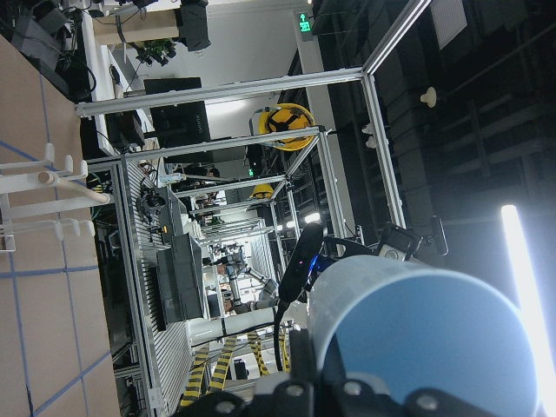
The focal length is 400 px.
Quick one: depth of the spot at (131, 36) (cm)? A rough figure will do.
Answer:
It's roughly 196 centimetres from the lens.
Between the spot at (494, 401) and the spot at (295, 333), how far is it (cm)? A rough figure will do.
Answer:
They're about 8 centimetres apart.
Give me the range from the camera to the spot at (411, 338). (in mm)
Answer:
Close to 193 millimetres.
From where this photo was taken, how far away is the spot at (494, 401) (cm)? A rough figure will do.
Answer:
That's 16 centimetres.
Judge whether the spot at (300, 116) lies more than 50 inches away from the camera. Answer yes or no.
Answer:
yes
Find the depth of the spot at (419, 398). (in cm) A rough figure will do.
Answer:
I'd estimate 11 centimetres.
